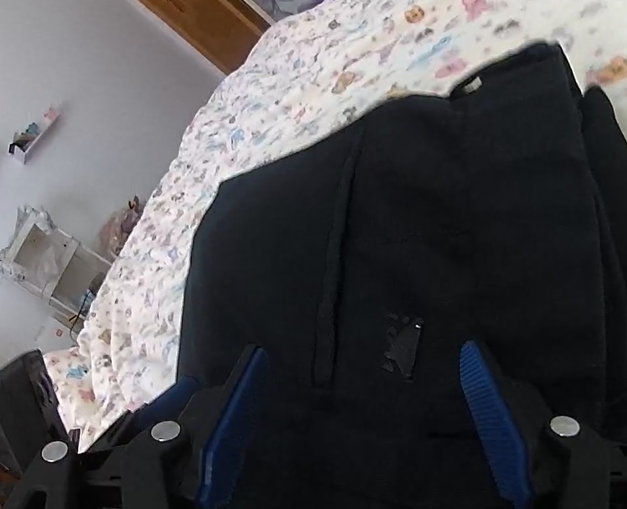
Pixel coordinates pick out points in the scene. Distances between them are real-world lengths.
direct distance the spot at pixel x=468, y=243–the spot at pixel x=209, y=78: 139.9 in.
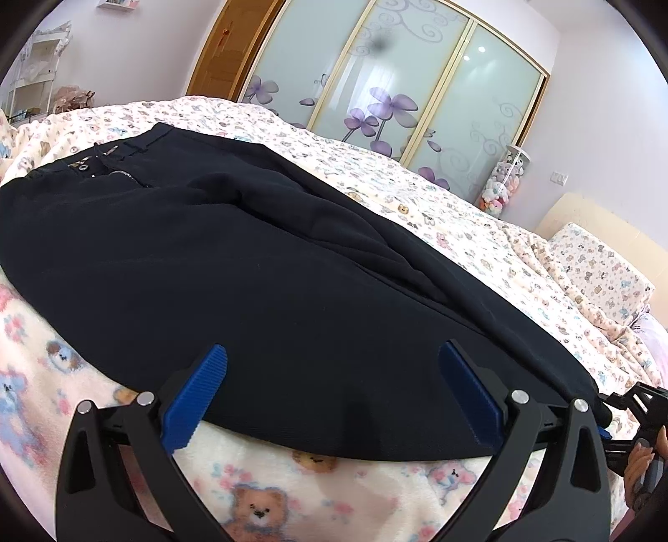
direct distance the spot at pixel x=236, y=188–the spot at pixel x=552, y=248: 53.2 in.
